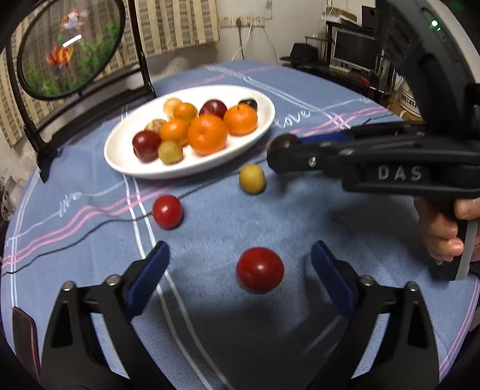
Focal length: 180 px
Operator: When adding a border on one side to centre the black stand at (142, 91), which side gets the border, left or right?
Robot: left
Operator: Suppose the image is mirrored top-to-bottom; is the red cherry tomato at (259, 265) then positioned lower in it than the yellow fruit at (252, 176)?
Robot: no
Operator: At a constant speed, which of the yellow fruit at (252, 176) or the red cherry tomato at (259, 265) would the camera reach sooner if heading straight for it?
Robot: the red cherry tomato
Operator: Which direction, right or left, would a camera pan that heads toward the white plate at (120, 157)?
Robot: left
